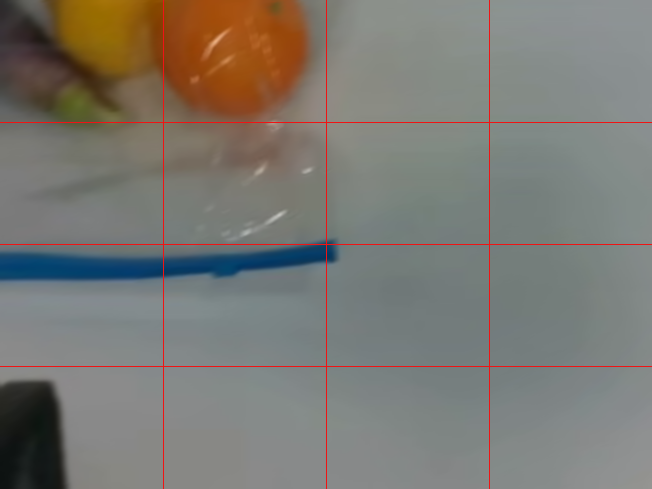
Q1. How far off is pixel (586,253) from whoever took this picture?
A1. 45.9cm.

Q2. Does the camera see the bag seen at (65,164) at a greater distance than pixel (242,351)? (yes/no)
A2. Yes.

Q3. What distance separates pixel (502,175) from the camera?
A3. 49.0cm.

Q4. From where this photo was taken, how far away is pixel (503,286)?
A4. 45.4cm.

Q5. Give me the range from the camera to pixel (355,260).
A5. 47.0cm.

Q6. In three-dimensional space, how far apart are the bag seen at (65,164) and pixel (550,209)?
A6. 24.1cm.

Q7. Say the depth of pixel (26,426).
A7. 10.9cm.

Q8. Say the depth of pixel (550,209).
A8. 47.5cm.

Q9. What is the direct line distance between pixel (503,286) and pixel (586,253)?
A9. 4.1cm.

